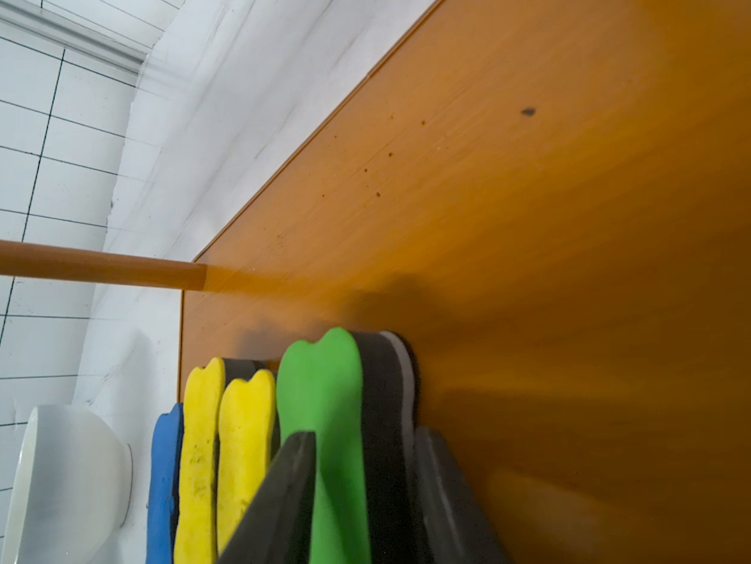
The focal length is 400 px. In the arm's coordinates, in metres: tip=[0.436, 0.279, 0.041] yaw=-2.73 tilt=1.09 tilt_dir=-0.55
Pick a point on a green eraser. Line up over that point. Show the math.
Green eraser: pixel (320, 392)
Spot straight below the gripper: (366, 452)
Error right in the image ≈ -0.010 m
Error up in the image ≈ 0.012 m
Image right, in the arm's axes = (cos(yaw), sin(yaw)) = (cos(-2.73), sin(-2.73)) = (-0.916, -0.400)
Image up, in the arm's axes = (-sin(yaw), cos(yaw)) = (0.400, -0.916)
Move = error right * image right + error up * image up = -0.010 * (-0.916, -0.400) + 0.012 * (0.400, -0.916) = (0.014, -0.007) m
Target = tip + move = (0.436, 0.279) + (0.014, -0.007) = (0.450, 0.272) m
Length of the move = sqrt(0.014^2 + (-0.007)^2) = 0.016 m
Lined up to begin with (within 0.02 m)? 0.016 < 0.02, so yes
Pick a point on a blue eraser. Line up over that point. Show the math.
Blue eraser: pixel (162, 485)
Spot straight below the gripper: (366, 452)
Error right in the image ≈ -0.125 m
Error up in the image ≈ -0.024 m
Image right, in the arm's axes = (cos(yaw), sin(yaw)) = (cos(-2.73), sin(-2.73)) = (-0.916, -0.400)
Image up, in the arm's axes = (-sin(yaw), cos(yaw)) = (0.400, -0.916)
Move = error right * image right + error up * image up = -0.125 * (-0.916, -0.400) + (-0.024) * (0.400, -0.916) = (0.105, 0.072) m
Target = tip + move = (0.436, 0.279) + (0.105, 0.072) = (0.541, 0.351) m
Length of the move = sqrt(0.105^2 + 0.072^2) = 0.127 m
Lined up to begin with (within 0.02 m)? 0.127 >= 0.02, so no
